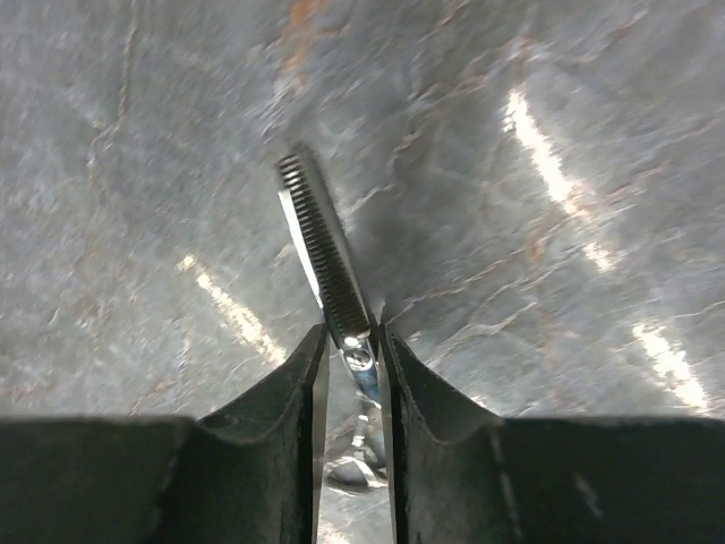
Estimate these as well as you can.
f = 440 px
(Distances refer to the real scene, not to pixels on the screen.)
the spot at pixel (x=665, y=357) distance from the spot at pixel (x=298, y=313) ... 119 millimetres
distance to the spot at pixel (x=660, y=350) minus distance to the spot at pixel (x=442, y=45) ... 28 millimetres
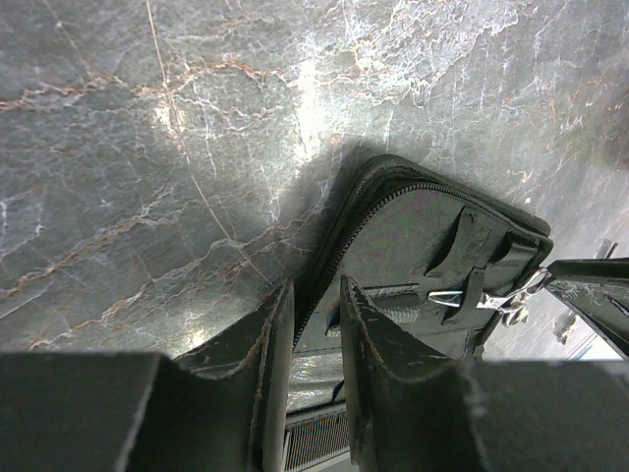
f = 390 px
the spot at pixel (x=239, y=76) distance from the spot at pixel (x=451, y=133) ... 109 millimetres
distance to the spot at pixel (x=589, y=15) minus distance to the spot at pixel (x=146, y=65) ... 118 millimetres
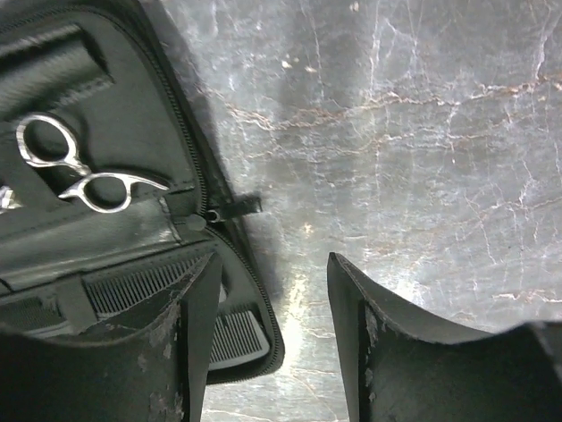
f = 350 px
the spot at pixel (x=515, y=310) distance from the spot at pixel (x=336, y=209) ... 142 millimetres
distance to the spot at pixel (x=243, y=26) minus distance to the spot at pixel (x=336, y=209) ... -44 millimetres
